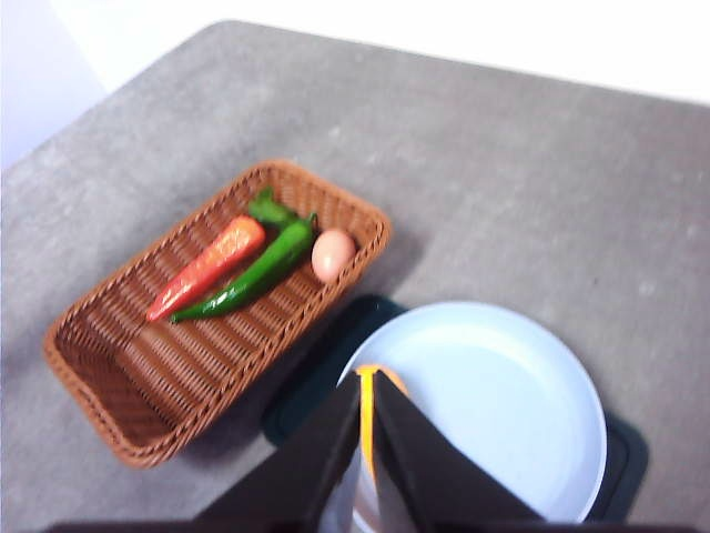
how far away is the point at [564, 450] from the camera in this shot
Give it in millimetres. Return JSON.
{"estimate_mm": 363}
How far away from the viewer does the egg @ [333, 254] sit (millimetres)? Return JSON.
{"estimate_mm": 459}
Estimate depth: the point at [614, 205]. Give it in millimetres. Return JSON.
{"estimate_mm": 510}
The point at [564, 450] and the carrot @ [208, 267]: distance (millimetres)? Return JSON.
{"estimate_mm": 349}
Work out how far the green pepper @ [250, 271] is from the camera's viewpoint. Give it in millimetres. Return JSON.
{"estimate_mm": 475}
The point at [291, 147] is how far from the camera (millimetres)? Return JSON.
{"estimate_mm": 673}
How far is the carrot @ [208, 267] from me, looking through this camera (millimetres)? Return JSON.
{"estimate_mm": 490}
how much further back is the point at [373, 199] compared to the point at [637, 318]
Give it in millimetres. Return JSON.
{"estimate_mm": 150}
